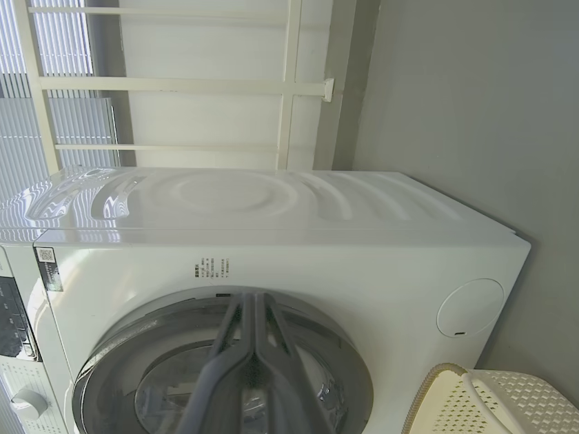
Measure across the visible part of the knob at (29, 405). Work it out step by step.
True size ≈ 5.5 cm
Edges: (19, 391), (39, 417)
Size in the image = sqrt((39 - 19)^2 + (417 - 391)^2) = 33 px
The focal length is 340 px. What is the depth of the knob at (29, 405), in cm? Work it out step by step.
Distance from the camera = focal length * true size / size in the image = 340 * 5.5 / 33 = 56.7 cm
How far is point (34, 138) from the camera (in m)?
1.17
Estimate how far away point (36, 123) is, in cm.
114.6
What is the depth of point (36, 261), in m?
0.42
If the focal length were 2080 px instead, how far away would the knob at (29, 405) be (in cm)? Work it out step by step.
Distance from the camera = focal length * true size / size in the image = 2080 * 5.5 / 33 = 346.7 cm
